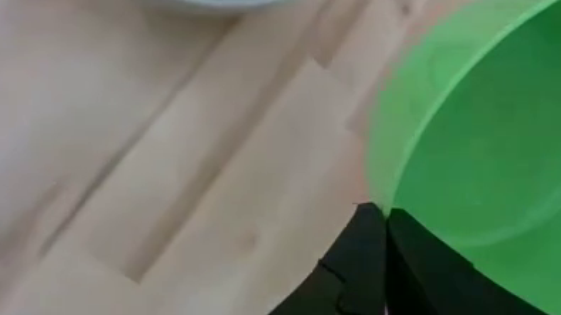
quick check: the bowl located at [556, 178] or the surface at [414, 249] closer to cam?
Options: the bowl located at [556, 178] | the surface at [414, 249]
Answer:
the surface at [414, 249]
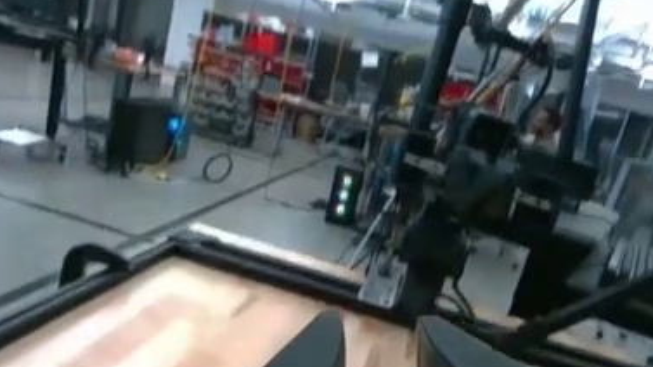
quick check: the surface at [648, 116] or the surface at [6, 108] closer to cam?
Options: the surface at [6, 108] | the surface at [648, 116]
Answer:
the surface at [648, 116]
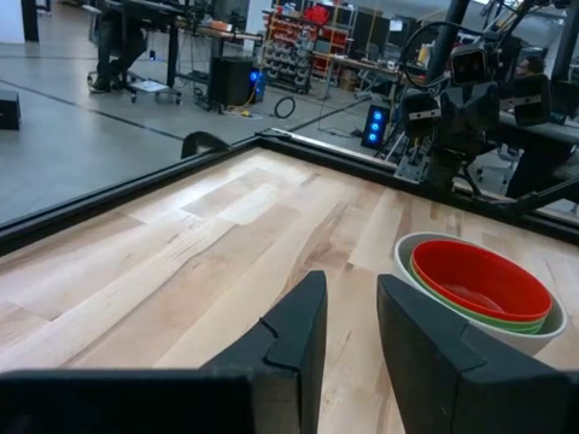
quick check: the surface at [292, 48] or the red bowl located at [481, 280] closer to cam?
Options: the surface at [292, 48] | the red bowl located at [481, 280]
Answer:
the red bowl located at [481, 280]
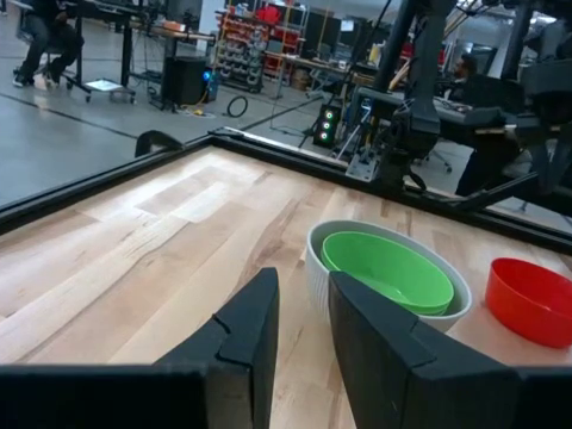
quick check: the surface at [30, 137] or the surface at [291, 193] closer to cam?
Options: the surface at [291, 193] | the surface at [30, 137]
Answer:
the surface at [291, 193]
